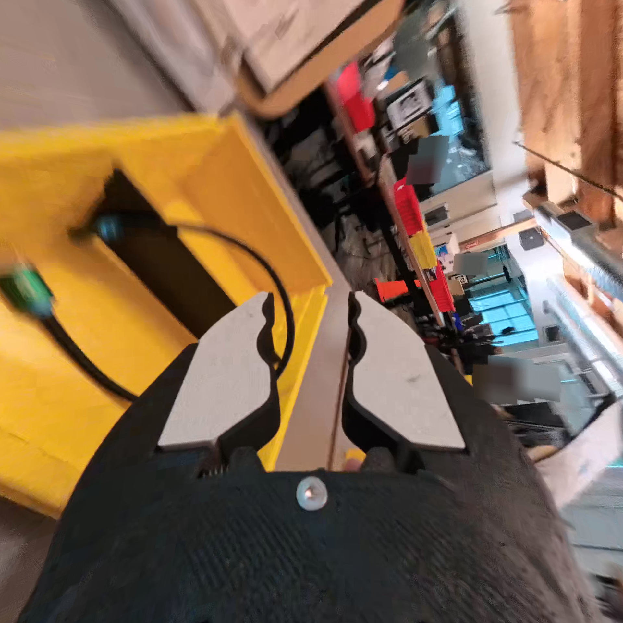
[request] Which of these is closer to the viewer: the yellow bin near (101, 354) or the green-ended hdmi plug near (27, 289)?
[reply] the green-ended hdmi plug
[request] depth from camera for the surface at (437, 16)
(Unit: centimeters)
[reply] approx. 454.7 centimeters
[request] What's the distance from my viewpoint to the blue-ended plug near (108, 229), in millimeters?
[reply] approx. 190 millimeters
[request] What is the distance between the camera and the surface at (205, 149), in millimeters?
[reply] approx. 268 millimeters
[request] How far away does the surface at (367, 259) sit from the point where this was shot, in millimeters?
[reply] approx. 3671 millimeters
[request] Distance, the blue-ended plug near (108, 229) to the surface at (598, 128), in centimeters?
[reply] approx. 626.4 centimeters
